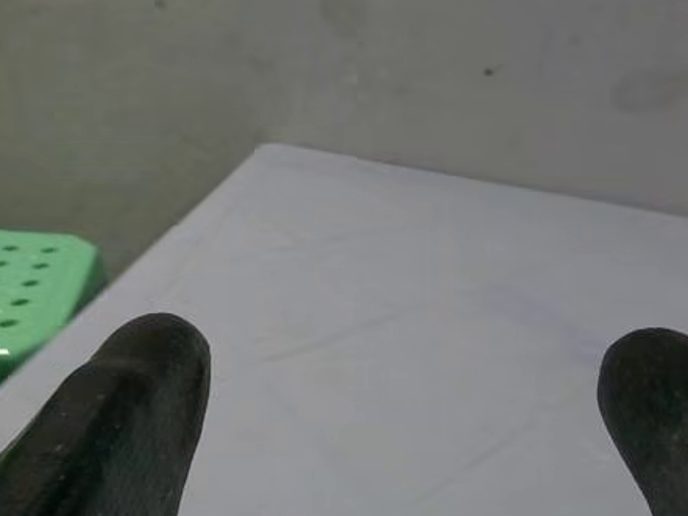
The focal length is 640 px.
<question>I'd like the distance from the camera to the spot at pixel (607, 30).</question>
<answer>83.6 centimetres.</answer>
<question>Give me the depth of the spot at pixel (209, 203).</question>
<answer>53.0 centimetres.</answer>
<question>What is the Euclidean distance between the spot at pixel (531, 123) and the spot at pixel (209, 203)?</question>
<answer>49.9 centimetres.</answer>
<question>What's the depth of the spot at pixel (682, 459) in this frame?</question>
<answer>7.8 centimetres.</answer>
